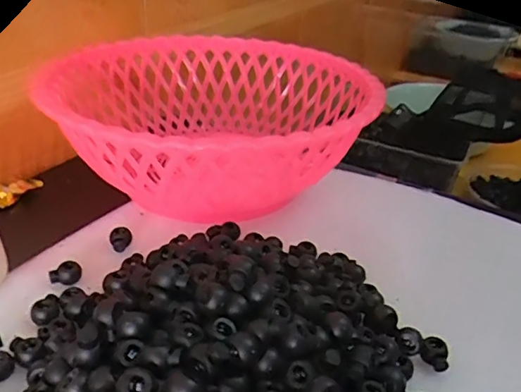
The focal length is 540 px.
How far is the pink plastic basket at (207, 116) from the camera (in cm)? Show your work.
Endpoints: (31, 96), (386, 96)
Actual span ~ 34.7 cm
Span in pixels = 386 - 31 = 355 px
Depth = focal length * actual span / span in pixels = 540 * 34.7 / 355 = 52.8 cm
